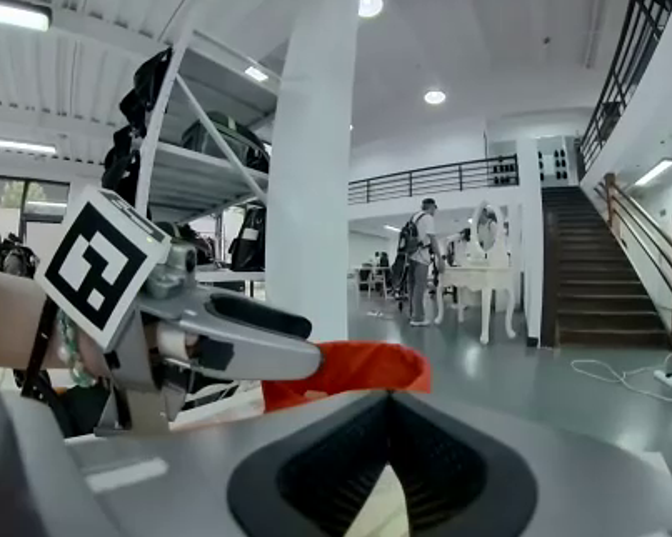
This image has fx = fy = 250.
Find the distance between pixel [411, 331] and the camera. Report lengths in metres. roughly 2.959 metres
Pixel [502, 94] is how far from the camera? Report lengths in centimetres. roughly 467.4 centimetres
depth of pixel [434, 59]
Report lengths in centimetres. roughly 437.6 centimetres
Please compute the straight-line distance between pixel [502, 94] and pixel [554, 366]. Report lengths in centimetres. roughly 663.9 centimetres
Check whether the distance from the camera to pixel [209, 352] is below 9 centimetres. no
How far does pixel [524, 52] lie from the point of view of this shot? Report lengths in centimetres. roughly 345.7 centimetres
